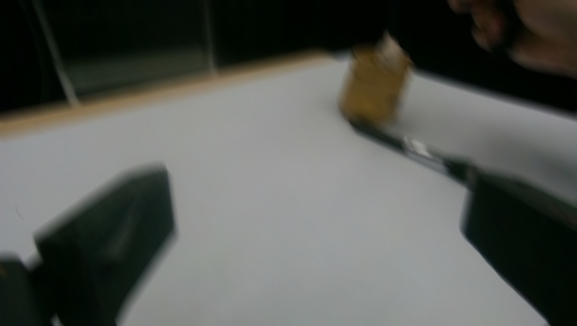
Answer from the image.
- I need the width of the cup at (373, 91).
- roughly 7.0cm
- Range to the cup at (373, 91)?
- 35.0cm, roughly.
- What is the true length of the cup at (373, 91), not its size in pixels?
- 10.2cm or so.
